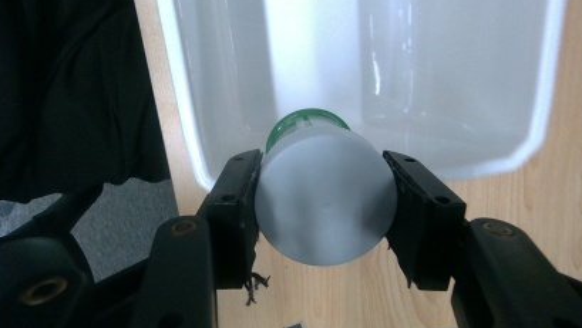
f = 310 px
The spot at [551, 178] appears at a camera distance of 0.307 metres.
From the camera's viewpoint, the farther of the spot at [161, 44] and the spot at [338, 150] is the spot at [161, 44].
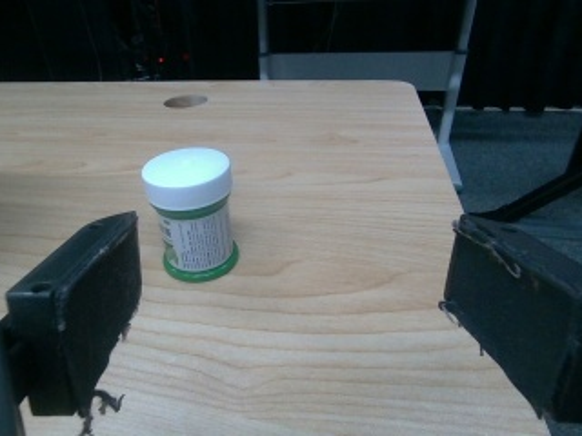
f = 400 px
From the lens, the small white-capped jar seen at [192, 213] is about 0.168 metres away.
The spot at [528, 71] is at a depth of 2.014 metres.
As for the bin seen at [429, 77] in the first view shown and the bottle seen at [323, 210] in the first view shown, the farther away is the bin.
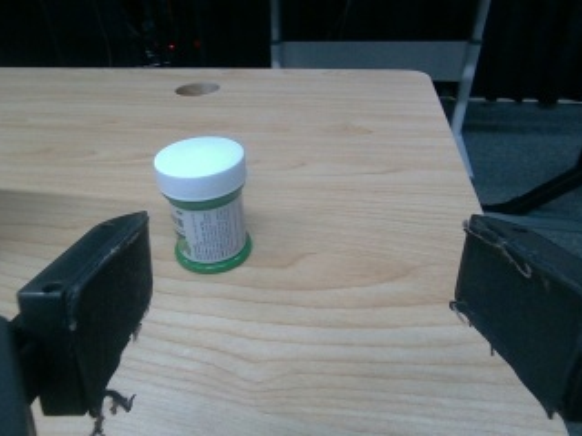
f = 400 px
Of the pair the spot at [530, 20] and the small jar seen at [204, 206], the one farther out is the spot at [530, 20].
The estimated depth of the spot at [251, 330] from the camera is 0.161 metres.
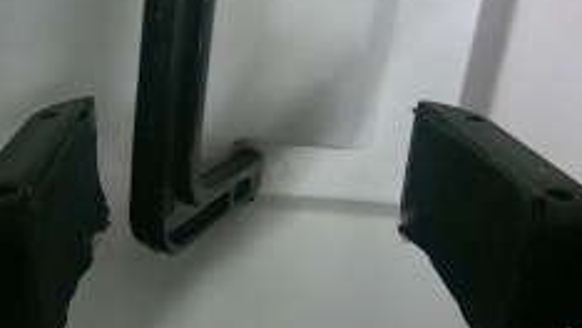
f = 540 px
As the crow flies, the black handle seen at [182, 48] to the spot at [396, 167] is 0.084 metres.
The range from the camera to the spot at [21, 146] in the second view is 0.331 metres.
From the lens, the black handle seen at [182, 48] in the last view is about 0.085 metres away.
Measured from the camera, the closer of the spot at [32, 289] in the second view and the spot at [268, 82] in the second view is the spot at [32, 289] in the second view.
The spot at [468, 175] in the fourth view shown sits 0.091 metres from the camera.
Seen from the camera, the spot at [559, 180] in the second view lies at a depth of 1.194 metres.
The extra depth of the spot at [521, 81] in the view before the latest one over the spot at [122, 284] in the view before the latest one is 1.940 metres.
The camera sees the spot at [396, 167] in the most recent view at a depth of 0.153 metres.
